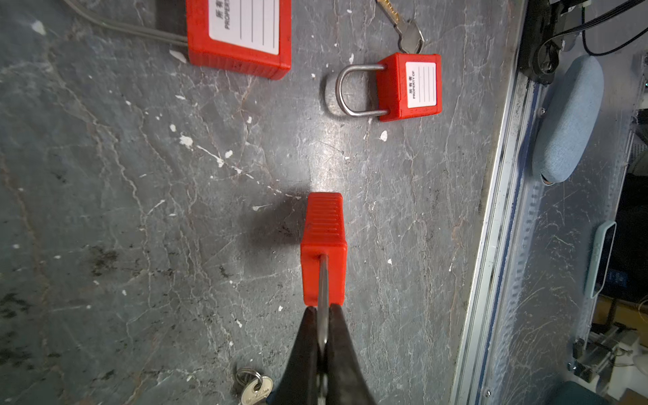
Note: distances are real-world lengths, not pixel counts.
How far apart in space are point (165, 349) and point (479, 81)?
31.4 centimetres

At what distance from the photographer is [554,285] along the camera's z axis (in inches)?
15.42

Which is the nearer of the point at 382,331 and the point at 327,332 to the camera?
the point at 327,332

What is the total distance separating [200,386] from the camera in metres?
0.132

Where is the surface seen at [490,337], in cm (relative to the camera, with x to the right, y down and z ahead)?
(21.9, 18.0, 29.9)

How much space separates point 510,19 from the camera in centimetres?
23.5

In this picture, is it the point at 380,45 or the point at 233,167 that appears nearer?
the point at 233,167

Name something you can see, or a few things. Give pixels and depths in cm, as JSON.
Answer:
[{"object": "red padlock", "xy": [324, 241], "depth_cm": 9.9}]

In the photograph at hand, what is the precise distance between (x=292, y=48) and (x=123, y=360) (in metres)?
0.177

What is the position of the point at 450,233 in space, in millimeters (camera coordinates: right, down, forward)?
(128, 40, 230)

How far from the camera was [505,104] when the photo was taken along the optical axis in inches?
9.85

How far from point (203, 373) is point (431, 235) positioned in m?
0.201

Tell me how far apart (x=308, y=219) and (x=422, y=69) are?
12.7cm

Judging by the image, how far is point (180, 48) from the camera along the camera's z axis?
4.25 inches

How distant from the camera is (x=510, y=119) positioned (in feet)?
0.853

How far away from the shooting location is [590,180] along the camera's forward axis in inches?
16.20

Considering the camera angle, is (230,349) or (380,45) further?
(380,45)

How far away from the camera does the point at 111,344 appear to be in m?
0.109
